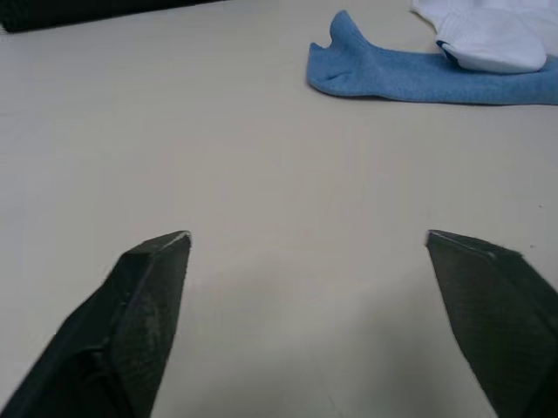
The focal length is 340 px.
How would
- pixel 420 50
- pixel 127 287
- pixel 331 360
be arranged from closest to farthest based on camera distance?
pixel 127 287 < pixel 331 360 < pixel 420 50

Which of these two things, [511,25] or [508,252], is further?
[511,25]

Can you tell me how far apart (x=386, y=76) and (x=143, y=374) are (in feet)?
0.795

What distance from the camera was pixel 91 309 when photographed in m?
0.061

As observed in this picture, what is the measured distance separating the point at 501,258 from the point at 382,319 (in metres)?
0.055

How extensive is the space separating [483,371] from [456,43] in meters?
0.267

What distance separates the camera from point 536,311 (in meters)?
0.059

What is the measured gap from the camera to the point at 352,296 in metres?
0.125

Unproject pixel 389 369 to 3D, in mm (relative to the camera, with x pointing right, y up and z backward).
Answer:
(34, -50, -105)

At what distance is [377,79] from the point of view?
24.1 centimetres

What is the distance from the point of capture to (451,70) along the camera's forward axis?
0.253 meters

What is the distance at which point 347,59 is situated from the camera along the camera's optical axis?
0.259 m

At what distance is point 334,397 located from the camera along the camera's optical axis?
0.339ft

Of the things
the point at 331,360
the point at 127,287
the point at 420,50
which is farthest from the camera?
the point at 420,50

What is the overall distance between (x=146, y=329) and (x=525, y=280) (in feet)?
0.240

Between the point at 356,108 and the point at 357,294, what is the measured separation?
0.144m

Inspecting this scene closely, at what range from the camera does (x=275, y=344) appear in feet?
0.374

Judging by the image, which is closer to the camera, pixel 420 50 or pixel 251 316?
pixel 251 316

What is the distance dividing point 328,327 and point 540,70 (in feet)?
0.837

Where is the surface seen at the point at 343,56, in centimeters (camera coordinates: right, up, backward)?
(5.0, 11.7, -26.3)

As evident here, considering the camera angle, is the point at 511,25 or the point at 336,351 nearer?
the point at 336,351

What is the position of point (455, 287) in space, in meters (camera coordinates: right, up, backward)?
(0.043, -0.020, -0.084)

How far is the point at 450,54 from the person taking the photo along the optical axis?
0.251m
